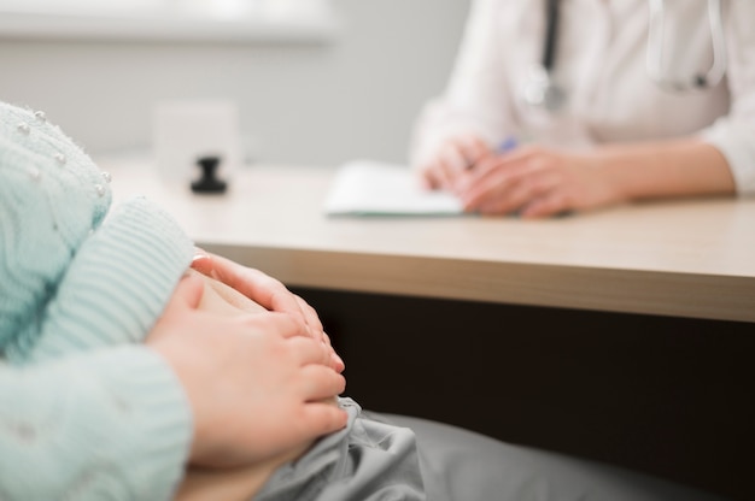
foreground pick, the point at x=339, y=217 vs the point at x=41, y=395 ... the point at x=41, y=395
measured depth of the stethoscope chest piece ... 173 centimetres
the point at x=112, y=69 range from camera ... 210 centimetres
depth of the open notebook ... 150 centimetres
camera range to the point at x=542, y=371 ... 154 centimetres
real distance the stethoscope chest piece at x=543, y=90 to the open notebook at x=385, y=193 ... 39 centimetres
